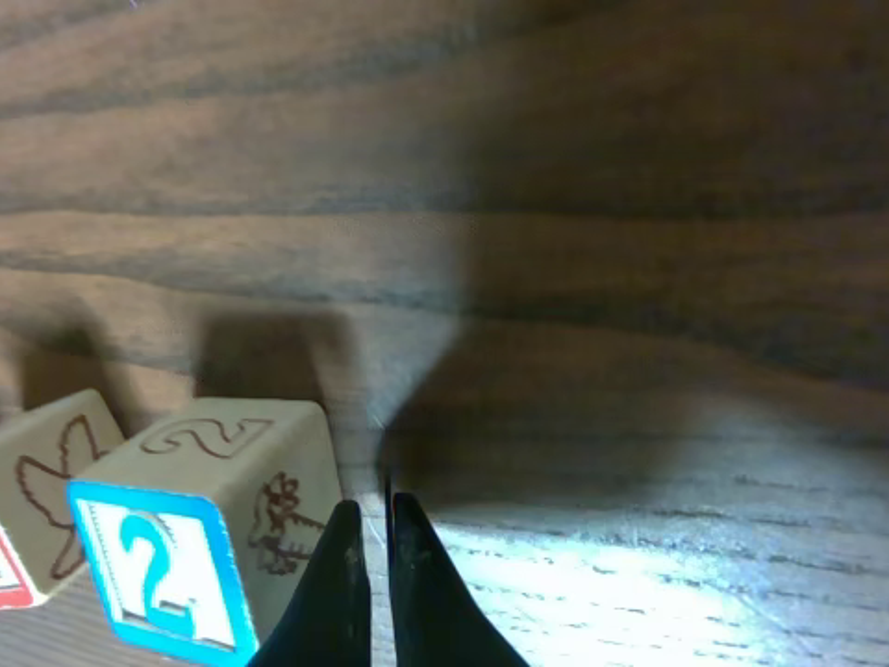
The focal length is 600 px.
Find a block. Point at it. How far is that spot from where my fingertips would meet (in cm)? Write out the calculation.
Where the fingertips would meet: at (359, 551), depth ≈ 9.5 cm
Block: at (204, 503), depth ≈ 7.9 cm
Ahead = object depth - fingertip depth = 7.9 - 9.5 = -1.6 cm
Right of the fingertips ≈ -2.0 cm
Down from the fingertips ≈ -1.2 cm
Total distance = sqrt(ahead^2 + right^2 + down^2) = sqrt((-1.6)^2 + (-2.0)^2 + (-1.2)^2) = 2.8 cm
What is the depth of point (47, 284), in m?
0.122
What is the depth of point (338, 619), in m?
0.062
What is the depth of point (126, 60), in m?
0.097
